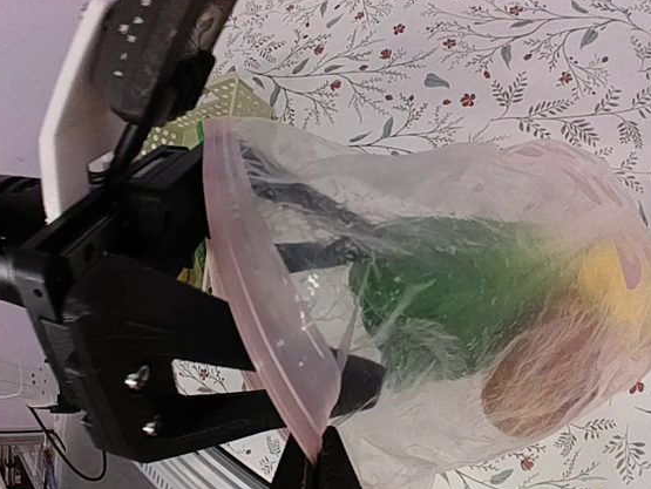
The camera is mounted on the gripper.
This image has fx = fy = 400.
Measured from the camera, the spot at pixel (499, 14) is 37.3cm away.
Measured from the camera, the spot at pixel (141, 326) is 8.2cm away.
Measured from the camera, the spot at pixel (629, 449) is 24.0cm away.
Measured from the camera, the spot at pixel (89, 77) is 9.2cm away.
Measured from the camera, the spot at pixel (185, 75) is 10.6cm away.
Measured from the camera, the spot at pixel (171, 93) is 10.4cm away.
